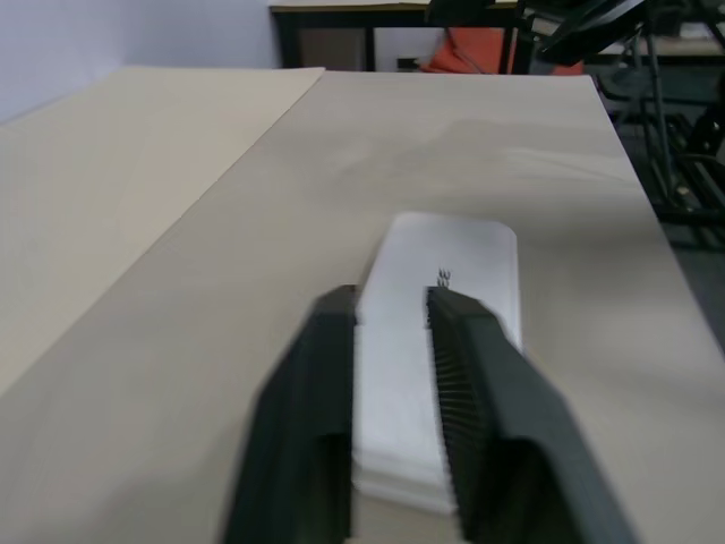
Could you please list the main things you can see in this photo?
A dark gripper, a white rounded rectangular object, a pale tabletop, and some dark equipment and cables with something orange-red in the background.

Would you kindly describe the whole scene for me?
A gripper's two dark fingers reach over a pale tabletop towards a flat white object with rounded corners and a small dark marking. Behind the table there is a dark-framed piece of furniture with something orange-red by it, and dark equipment and cables are on the right. The image is somewhat blurry.

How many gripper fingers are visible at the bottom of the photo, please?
Two fingers.

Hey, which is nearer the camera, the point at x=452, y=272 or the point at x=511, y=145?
The point at x=452, y=272

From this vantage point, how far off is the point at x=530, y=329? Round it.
~24 cm

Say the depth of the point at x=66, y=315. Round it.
~28 cm

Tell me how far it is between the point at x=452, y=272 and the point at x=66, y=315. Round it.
~24 cm

